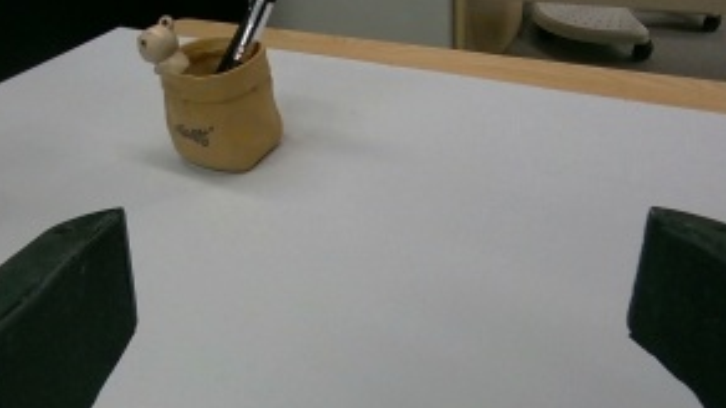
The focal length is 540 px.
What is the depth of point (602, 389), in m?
0.23
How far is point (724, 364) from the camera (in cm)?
7.7
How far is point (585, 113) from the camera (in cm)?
39.8
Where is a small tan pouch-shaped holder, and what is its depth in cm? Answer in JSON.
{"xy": [222, 113], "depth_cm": 36.3}
